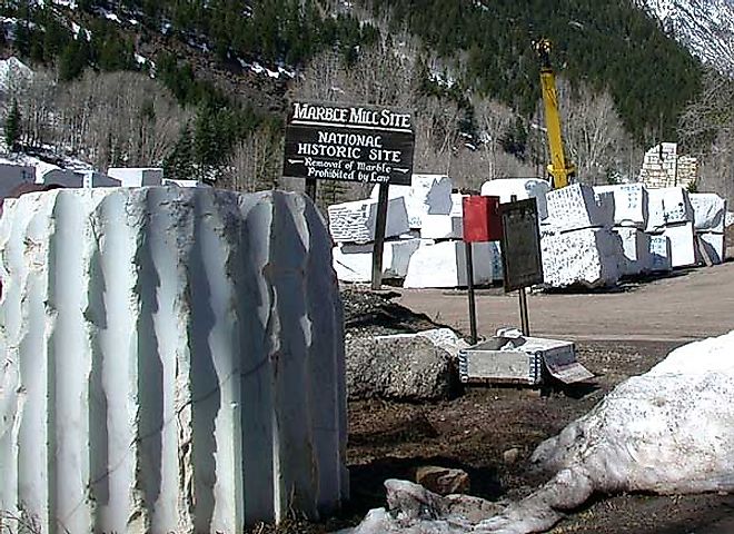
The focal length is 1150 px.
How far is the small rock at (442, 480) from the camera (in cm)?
499.6
